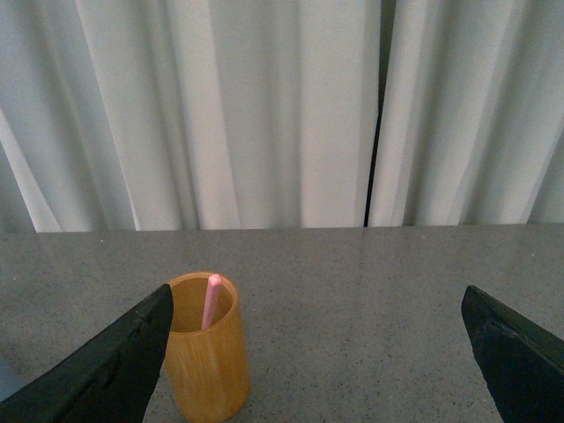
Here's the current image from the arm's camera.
Question: What's the distance from my viewpoint to the spot at <539, 55>? Report lengths in cm. Just the number.
Answer: 54.3

Question: What's the distance from my viewpoint to the spot at <538, 129>? Report lengths in cm. Just the number.
Answer: 58.4

Question: What's the distance from my viewpoint to the spot at <441, 386>? Report lengths in cm. Just the number.
Answer: 37.8

Question: What's the distance from my viewpoint to the spot at <295, 18>? Report lengths in cm. Just the number.
Answer: 50.7

Question: What's the distance from my viewpoint to the spot at <13, 89>? Report lengths in cm. Just the number.
Answer: 52.7

